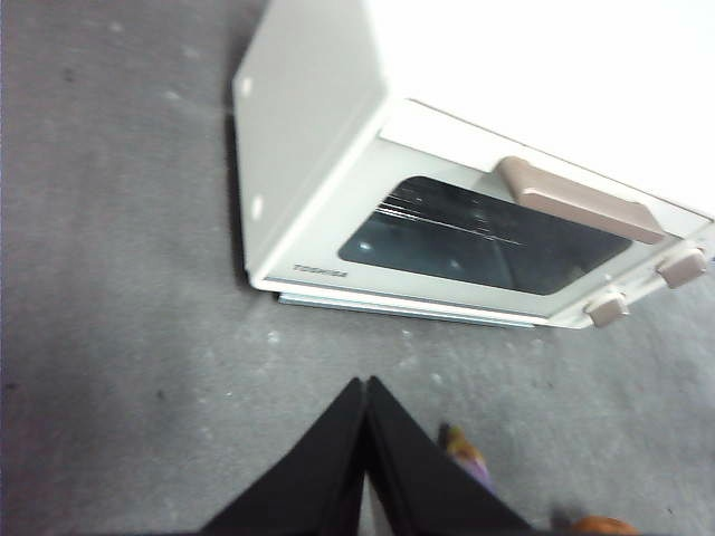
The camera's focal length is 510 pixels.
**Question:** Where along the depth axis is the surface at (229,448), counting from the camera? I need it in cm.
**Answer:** 30.2 cm.

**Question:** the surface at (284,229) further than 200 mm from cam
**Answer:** Yes.

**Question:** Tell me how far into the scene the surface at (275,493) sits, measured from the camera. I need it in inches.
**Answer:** 3.0 in.

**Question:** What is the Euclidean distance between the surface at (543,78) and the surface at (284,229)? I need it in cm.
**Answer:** 16.8 cm.

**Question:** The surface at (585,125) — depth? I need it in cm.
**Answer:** 29.2 cm.

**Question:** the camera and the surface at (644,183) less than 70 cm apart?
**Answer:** Yes.

